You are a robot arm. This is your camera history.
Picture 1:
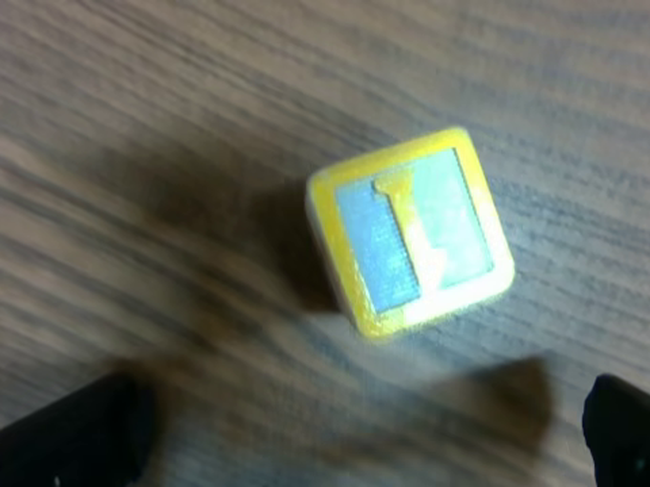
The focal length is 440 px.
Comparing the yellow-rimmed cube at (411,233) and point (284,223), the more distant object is point (284,223).
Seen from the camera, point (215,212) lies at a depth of 0.103 m.
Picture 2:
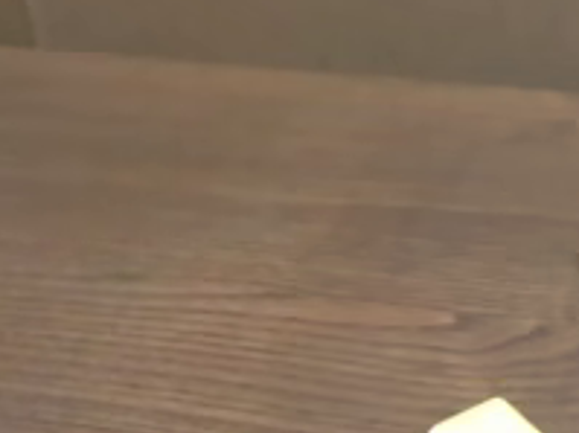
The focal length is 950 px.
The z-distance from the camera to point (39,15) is 0.754 m.
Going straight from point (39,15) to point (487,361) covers 0.505 m.
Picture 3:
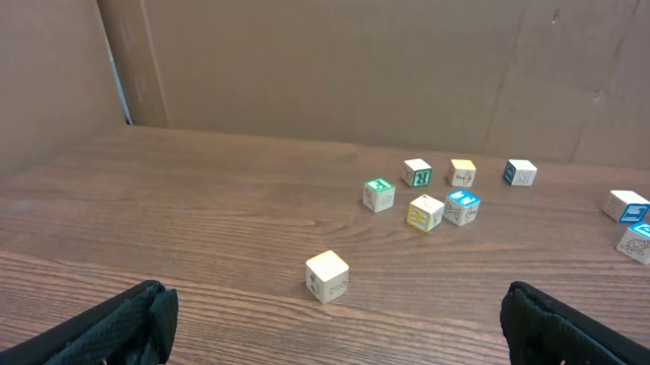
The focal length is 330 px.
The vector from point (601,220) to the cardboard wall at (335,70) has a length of 0.452 m.
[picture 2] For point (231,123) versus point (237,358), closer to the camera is point (237,358).
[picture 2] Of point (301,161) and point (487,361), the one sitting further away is point (301,161).
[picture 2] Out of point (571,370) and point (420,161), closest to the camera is point (571,370).
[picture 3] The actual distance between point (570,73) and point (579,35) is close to 0.055 m.
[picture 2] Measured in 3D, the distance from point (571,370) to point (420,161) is 0.193 m.
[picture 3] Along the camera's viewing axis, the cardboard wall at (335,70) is 0.584 m out.
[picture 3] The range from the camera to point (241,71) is 0.622 m.
